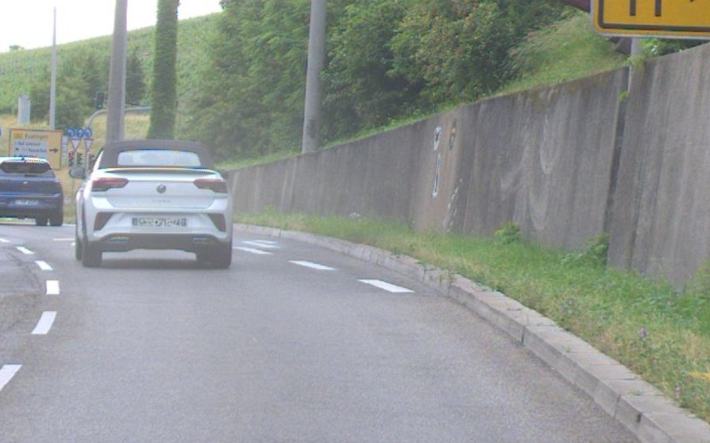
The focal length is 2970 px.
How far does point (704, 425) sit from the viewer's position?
49.0ft

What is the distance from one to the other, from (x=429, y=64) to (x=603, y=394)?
40.4m

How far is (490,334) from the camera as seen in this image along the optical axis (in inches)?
910

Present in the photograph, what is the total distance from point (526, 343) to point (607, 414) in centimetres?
564

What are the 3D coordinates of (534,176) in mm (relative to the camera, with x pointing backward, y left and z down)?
(-37638, -2269, -563)

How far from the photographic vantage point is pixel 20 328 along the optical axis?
23.3m

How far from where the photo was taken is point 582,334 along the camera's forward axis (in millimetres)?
21607

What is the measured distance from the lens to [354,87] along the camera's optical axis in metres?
65.0

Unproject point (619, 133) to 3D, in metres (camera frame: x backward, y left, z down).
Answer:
(-31.08, -2.76, -0.91)

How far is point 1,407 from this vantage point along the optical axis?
1657cm

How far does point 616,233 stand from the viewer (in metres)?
30.4

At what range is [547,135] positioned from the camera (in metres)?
36.8

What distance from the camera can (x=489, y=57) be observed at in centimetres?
5273

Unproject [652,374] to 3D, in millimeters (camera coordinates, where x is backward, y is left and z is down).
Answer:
(-18025, -1797, 920)

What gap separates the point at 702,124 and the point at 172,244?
988 centimetres
